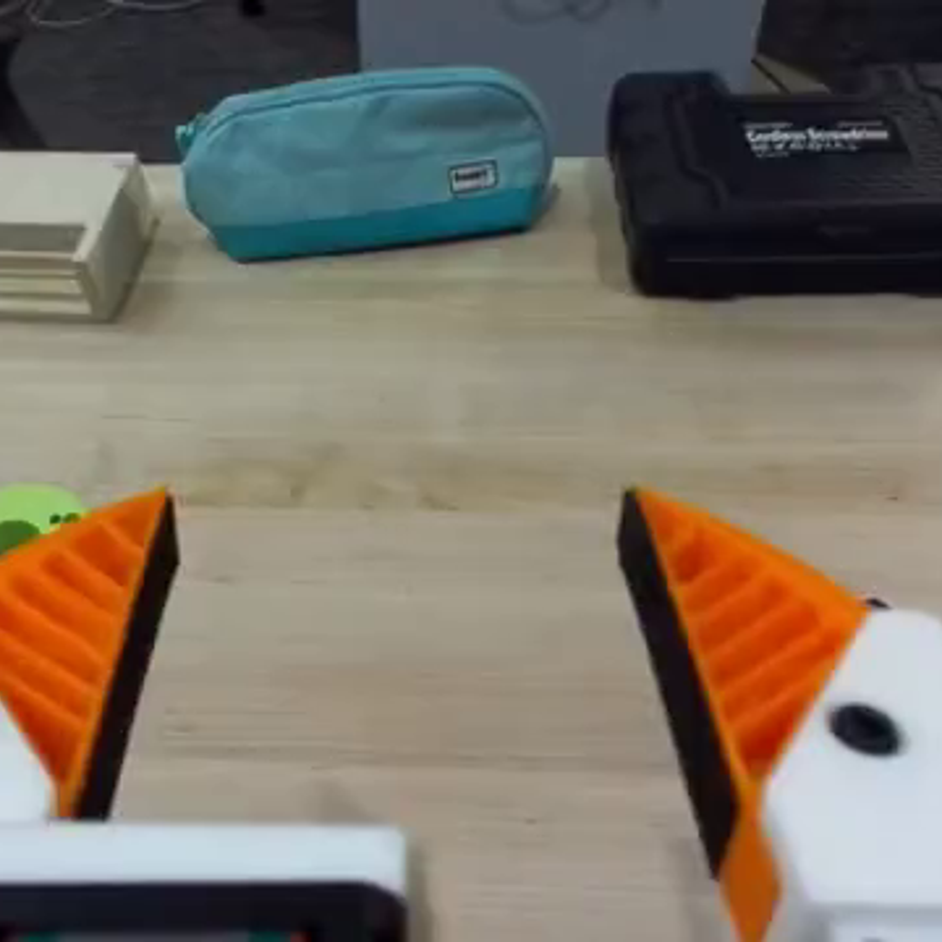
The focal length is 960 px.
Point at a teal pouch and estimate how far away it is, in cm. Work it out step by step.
Position in the image: (378, 158)
Edge pixels: (183, 182), (547, 140)
Span in pixels = sqrt((547 - 183)^2 + (182 - 140)^2) = 366 px
True span: about 23.3 cm
Depth = focal length * true span / span in pixels = 960 * 23.3 / 366 = 61.1 cm
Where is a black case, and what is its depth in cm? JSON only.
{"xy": [854, 187], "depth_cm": 55.0}
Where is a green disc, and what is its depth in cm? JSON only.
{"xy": [3, 519], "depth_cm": 48.7}
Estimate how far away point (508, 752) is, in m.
0.42
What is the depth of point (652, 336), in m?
0.57
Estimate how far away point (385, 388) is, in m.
0.56
